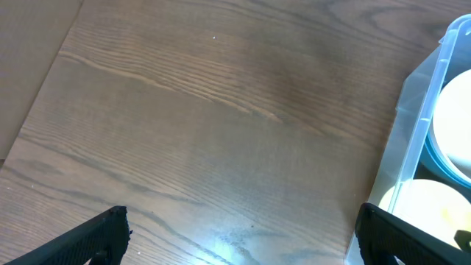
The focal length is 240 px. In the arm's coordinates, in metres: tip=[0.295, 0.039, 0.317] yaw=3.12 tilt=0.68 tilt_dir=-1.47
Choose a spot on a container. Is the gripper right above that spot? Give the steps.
Container: pixel (447, 62)
Going straight down, the gripper lands at: (254, 193)
Error right in the image ≈ 0.230 m
Error up in the image ≈ 0.154 m
Image right, in the arm's axes = (cos(yaw), sin(yaw)) = (cos(3.12), sin(3.12)) = (-1.000, 0.022)
Image up, in the arm's axes = (-sin(yaw), cos(yaw)) = (-0.022, -1.000)
Move = error right * image right + error up * image up = 0.230 * (-1.000, 0.022) + 0.154 * (-0.022, -1.000) = (-0.233, -0.149) m
New position = tip + move = (0.295, 0.039) + (-0.233, -0.149) = (0.062, -0.110) m
Length of the move = sqrt((-0.233)^2 + (-0.149)^2) = 0.277 m
Lined up (within 0.02 m)? 0.277 >= 0.02, so no
